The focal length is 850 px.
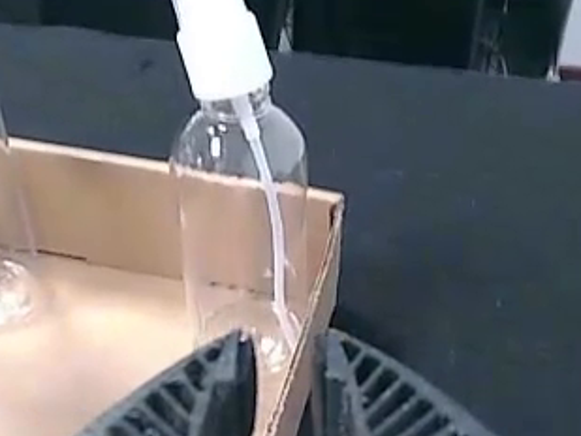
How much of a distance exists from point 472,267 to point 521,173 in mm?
74

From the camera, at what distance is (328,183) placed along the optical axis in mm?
420

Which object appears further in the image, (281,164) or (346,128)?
(346,128)

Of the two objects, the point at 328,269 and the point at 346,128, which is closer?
the point at 328,269

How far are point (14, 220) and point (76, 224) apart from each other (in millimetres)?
30

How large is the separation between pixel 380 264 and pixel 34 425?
15.4 centimetres

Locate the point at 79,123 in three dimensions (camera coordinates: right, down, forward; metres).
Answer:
(-0.113, -0.051, 0.464)

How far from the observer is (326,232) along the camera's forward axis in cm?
31.3

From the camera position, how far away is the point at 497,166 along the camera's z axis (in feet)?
1.387

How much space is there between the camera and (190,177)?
10.20 inches

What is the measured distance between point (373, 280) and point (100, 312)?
11.4 cm

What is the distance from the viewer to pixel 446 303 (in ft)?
1.156

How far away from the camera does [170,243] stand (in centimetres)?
35.8

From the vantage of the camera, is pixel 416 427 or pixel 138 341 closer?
pixel 416 427

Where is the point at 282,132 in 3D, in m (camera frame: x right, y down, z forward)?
(-0.002, -0.025, 0.254)

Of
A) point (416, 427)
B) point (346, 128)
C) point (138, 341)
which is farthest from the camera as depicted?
point (346, 128)

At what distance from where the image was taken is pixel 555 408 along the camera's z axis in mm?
309

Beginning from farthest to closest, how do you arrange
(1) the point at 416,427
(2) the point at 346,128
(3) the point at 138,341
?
(2) the point at 346,128, (3) the point at 138,341, (1) the point at 416,427

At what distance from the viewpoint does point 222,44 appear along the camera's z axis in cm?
23.1

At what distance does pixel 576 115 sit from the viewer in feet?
1.488

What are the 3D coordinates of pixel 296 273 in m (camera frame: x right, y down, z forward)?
(0.002, 0.019, 0.285)

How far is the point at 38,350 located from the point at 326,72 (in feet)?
0.789
